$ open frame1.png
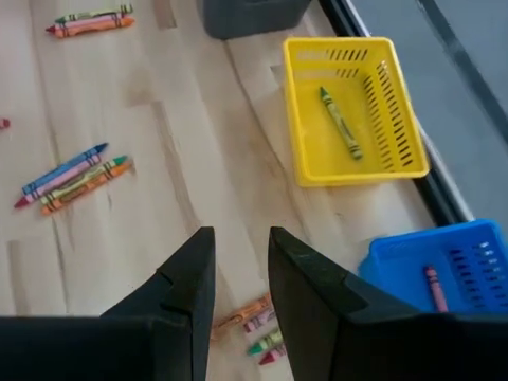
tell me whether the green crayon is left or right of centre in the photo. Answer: right
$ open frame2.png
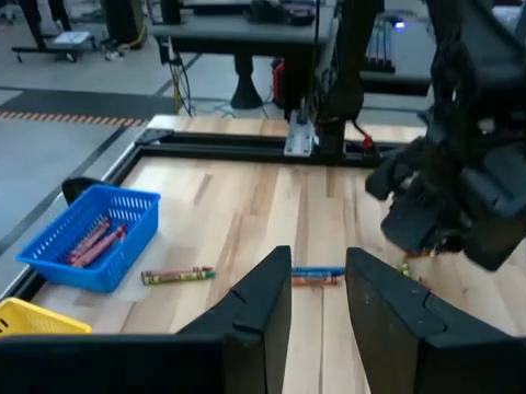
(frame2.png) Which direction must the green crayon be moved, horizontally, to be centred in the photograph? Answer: right
